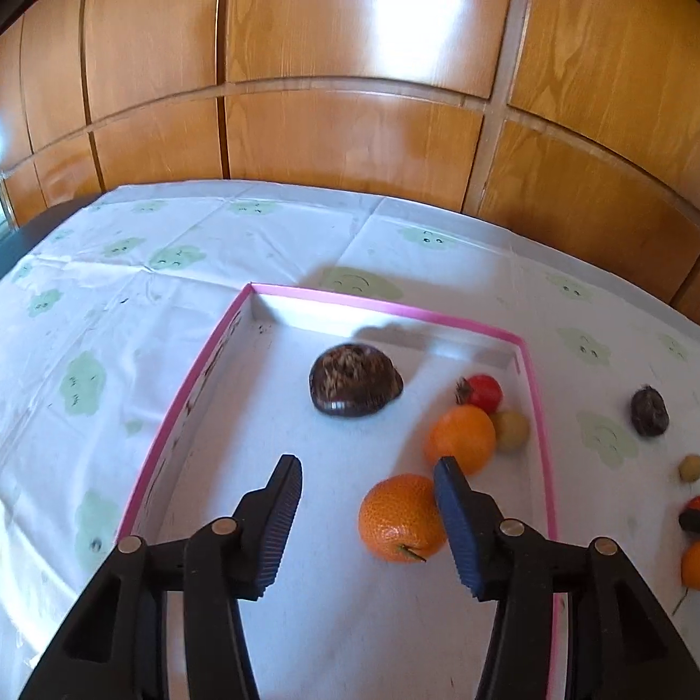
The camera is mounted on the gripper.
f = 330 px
What's the dark fruit at (355, 380)'s width?

About 50 mm

Which is nearer in depth, the orange at (400, 521) or the small red fruit at (481, 390)?

The orange

From where this photo was taken, how far away is the dark fruit at (355, 380)?

About 167 mm

